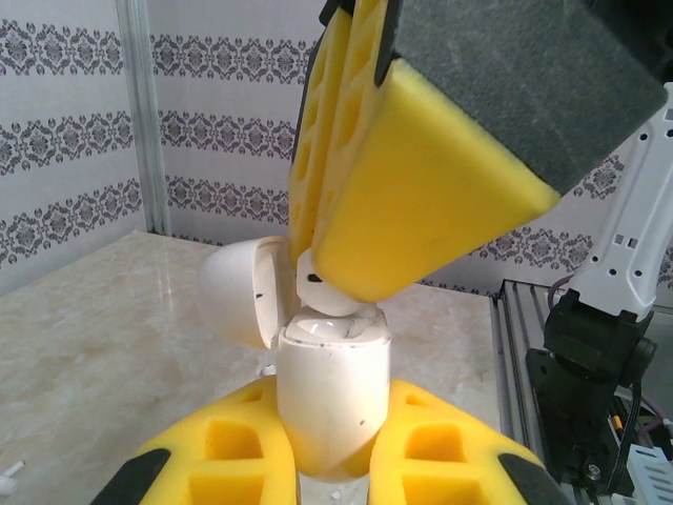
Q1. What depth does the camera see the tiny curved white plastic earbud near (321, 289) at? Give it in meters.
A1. ~0.082 m.

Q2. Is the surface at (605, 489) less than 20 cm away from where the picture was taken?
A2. No.

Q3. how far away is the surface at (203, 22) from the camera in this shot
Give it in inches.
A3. ~28.6 in.

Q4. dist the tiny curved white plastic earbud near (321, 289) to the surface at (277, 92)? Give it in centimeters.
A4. ~72.7 cm.

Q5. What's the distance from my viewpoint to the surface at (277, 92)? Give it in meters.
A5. ~0.738 m.

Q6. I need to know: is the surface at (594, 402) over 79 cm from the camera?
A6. No.

